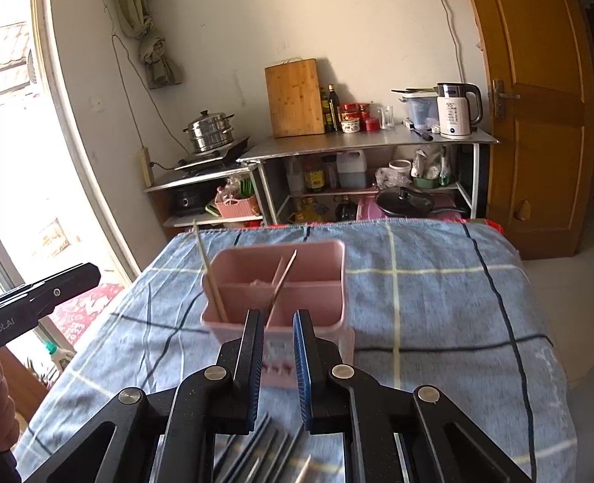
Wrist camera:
which farther the point at [160, 229] vs the point at [45, 272] ... The point at [45, 272]
3D distance between the point at [115, 159] and the point at [237, 438] ... 1.52m
farther item, the point at [316, 163] vs the point at [237, 438] ... The point at [316, 163]
the point at [309, 158] observed depth ... 1.54m
